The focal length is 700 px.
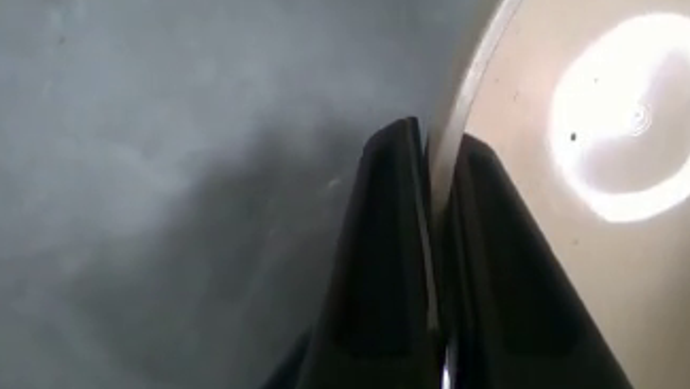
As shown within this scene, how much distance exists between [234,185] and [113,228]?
12.0 centimetres

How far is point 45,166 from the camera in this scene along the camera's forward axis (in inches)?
25.60

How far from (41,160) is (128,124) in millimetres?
85

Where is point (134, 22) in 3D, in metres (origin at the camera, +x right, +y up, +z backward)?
(-0.193, 0.160, -0.643)

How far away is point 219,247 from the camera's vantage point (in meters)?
0.684

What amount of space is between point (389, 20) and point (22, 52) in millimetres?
343

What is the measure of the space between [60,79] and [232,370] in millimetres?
325

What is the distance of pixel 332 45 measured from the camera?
2.235ft

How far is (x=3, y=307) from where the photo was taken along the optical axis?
2.147 ft

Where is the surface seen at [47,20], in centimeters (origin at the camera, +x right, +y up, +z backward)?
(-26.7, 15.8, -62.9)

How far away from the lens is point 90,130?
0.654 metres

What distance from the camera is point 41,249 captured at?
25.80 inches

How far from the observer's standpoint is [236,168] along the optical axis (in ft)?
2.230

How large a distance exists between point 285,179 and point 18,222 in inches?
9.80

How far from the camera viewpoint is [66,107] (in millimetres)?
647

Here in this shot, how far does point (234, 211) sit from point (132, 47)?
0.181 metres

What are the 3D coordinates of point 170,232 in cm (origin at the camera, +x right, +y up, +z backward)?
(-16.5, -3.6, -67.2)

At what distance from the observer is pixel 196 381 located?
69.8 cm
